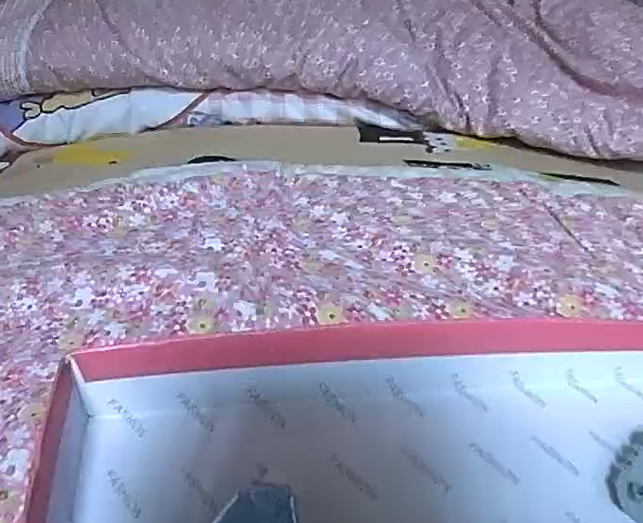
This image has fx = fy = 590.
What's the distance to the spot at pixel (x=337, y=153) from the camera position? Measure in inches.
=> 23 inches
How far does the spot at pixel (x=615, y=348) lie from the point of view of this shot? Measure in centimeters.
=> 23 centimeters
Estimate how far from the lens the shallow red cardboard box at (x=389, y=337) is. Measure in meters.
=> 0.22 meters
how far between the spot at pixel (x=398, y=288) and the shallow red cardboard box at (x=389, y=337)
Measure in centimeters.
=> 10 centimeters
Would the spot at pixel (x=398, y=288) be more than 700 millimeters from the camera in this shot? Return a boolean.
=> False
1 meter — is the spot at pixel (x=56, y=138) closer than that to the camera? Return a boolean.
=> True
